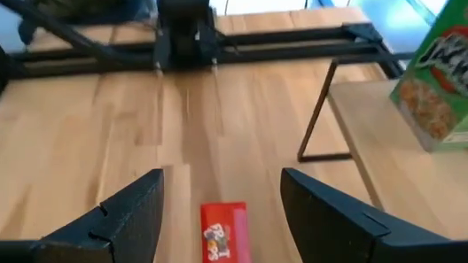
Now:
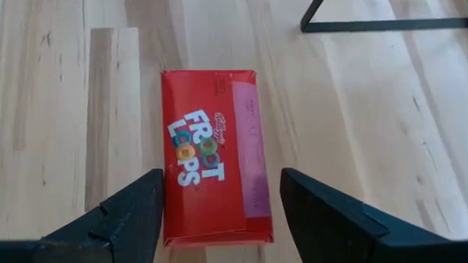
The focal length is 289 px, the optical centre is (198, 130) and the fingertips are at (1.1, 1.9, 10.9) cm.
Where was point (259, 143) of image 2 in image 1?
[246, 240]
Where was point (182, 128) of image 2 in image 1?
[209, 232]
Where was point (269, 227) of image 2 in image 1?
out of view
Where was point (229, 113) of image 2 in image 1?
[232, 226]
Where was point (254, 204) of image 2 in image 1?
out of view
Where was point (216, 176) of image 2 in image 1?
[226, 255]
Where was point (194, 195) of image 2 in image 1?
out of view
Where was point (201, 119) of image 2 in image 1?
[218, 228]
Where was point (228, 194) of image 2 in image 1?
out of view
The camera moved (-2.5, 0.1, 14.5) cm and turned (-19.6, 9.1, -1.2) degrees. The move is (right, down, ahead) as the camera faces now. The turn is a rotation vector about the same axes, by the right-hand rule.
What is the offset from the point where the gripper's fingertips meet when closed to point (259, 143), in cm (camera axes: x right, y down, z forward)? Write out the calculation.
Same point in image 1: (246, 240)
Lens distortion: small
Without the rotation = (246, 240) rotated by (19.6, -9.1, 1.2) degrees = (197, 136)
Shift in x = 197 - 259 = -62 px
Pixels from centre = 197 - 198 = -1 px
Depth = (focal length * move right - pixels from centre * move ahead) / shift = (289 * (-2.5) - (-1) * 14.5) / (-62) = (-722.5 - (-14.5)) / (-62) = -708 / (-62) = 11.4 cm
Right of the camera = (x - centre x) * depth / focal length = (259 - 198) * 11.4 / 289 = 2.4 cm
Down from the camera = (y - centre y) * depth / focal length = (143 - 130) * 11.4 / 289 = 0.5 cm
From the fingertips = (right, down, depth) - fingertips = (2.4, 0.5, 11.4) - (1.1, 1.9, 10.9) = (1.3, -1.4, 0.5) cm
Between the fingers? maybe
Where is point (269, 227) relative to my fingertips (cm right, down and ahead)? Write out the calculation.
Same point in image 1: out of view, so can't triangulate
Depth by eye: about 10.4 cm
Right of the camera = (x - centre x) * depth / focal length = (269 - 198) * 10.4 / 289 = 2.6 cm
Down from the camera = (y - centre y) * depth / focal length = (227 - 130) * 10.4 / 289 = 3.5 cm
From the fingertips = (right, down, depth) - fingertips = (2.6, 3.5, 10.4) - (1.1, 1.9, 10.9) = (1.5, 1.6, -0.5) cm
Between the fingers? maybe
